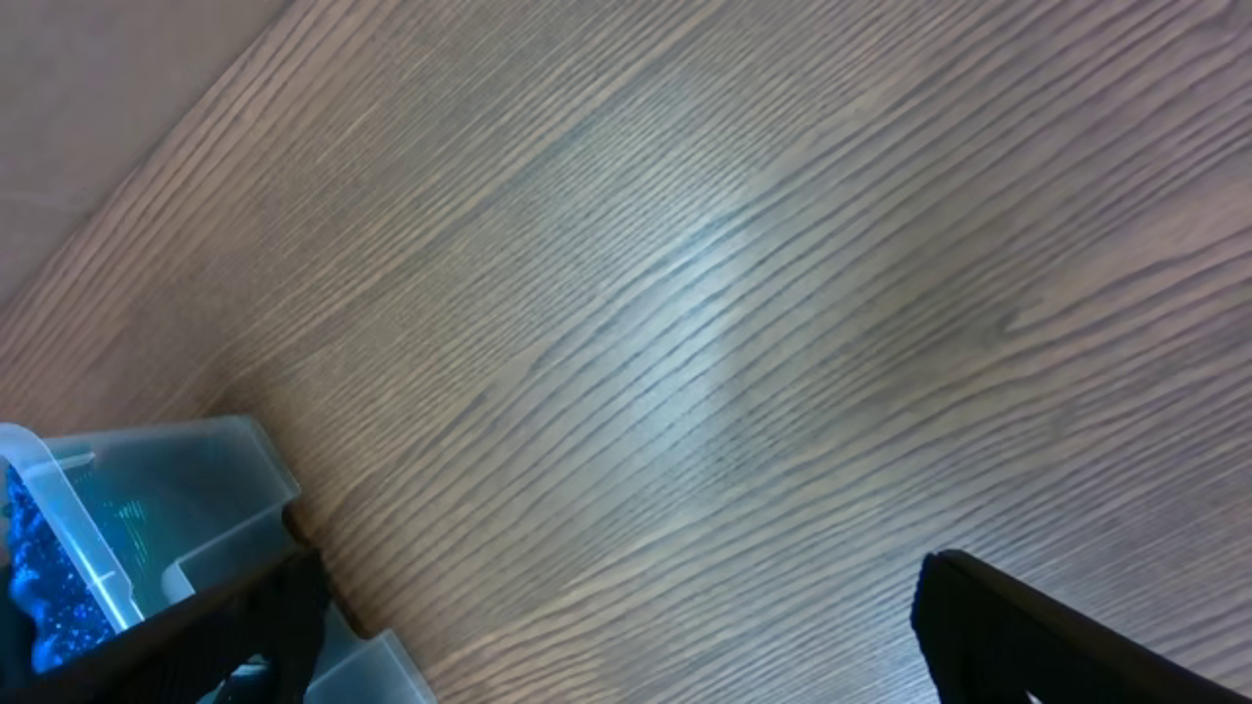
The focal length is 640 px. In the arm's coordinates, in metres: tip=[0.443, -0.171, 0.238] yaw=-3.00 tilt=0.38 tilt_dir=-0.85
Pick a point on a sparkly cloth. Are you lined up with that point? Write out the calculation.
Sparkly cloth: pixel (49, 593)
Going straight down, the gripper lands at: (723, 365)
Offset right in the image ≈ -0.311 m
Offset up in the image ≈ -0.107 m
Image right, in the arm's axes = (cos(yaw), sin(yaw)) = (cos(-3.00), sin(-3.00)) = (-0.990, -0.141)
Image up, in the arm's axes = (-sin(yaw), cos(yaw)) = (0.141, -0.990)
Move = offset right × image right + offset up × image up = -0.311 × (-0.990, -0.141) + (-0.107) × (0.141, -0.990) = (0.293, 0.150) m
New position = tip + move = (0.443, -0.171) + (0.293, 0.150) = (0.736, -0.021) m
Distance to move = √(0.293² + 0.150²) = 0.329 m
Lined up (within 0.02 m)? 0.329 ≥ 0.02, so no
